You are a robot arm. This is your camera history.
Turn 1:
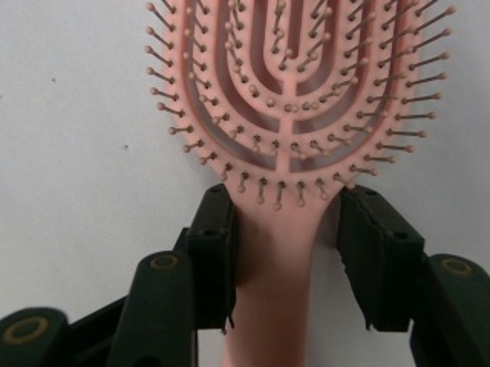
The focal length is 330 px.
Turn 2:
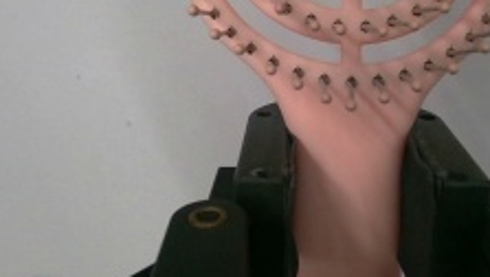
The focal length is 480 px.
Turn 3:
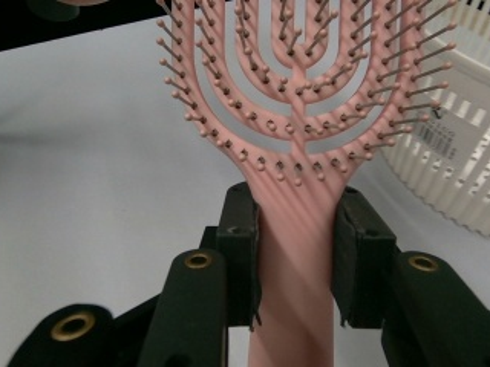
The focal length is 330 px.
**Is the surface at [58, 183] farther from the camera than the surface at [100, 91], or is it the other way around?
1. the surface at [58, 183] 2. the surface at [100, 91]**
2. the surface at [100, 91]

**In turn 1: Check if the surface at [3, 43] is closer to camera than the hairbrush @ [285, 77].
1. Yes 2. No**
2. No

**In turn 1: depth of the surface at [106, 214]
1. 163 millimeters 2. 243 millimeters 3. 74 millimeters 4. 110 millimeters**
4. 110 millimeters

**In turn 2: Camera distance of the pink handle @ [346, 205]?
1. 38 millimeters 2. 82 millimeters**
2. 82 millimeters

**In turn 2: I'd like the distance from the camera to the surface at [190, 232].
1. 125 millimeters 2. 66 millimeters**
2. 66 millimeters

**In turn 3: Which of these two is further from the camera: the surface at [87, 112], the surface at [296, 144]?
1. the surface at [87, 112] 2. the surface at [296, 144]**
1. the surface at [87, 112]

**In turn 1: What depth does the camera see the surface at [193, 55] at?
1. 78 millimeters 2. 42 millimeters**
1. 78 millimeters

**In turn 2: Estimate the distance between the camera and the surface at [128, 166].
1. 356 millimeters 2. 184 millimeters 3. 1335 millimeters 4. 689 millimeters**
2. 184 millimeters

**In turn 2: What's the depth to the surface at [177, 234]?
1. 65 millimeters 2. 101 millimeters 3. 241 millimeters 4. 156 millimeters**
1. 65 millimeters

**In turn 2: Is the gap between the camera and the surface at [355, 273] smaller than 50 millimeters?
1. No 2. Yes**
1. No

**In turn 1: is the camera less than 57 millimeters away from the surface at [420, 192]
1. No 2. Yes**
1. No

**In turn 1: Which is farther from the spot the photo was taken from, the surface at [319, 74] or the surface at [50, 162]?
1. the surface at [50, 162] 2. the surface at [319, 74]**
1. the surface at [50, 162]

